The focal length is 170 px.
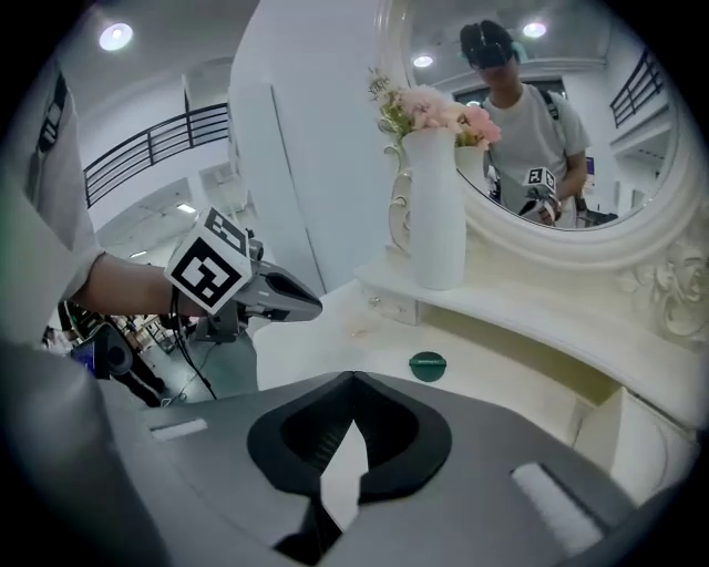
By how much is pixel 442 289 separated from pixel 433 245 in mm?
74

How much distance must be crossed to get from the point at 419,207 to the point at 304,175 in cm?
70.6

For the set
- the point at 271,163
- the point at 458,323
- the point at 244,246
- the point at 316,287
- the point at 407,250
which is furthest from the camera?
the point at 316,287

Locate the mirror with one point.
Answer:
[553, 121]

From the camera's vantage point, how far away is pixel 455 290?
25.1cm

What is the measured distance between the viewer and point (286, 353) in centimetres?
34.2

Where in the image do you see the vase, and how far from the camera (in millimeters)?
(434, 210), 224 millimeters

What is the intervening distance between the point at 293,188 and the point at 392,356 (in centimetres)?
92.9

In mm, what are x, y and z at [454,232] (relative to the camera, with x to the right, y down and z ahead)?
(150, -81, 224)

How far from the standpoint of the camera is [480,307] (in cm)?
20.7

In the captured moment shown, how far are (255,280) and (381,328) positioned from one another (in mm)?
261

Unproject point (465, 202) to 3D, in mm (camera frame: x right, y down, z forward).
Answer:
(180, -137, 226)

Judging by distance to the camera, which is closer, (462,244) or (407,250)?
(462,244)

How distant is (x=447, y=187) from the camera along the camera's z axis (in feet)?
0.67

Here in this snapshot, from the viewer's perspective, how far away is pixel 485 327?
26.5cm

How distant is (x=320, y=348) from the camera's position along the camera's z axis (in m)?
0.34

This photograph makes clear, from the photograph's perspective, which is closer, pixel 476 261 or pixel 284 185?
pixel 476 261

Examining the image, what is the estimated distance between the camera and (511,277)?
0.22m

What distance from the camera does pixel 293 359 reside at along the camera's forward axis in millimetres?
325
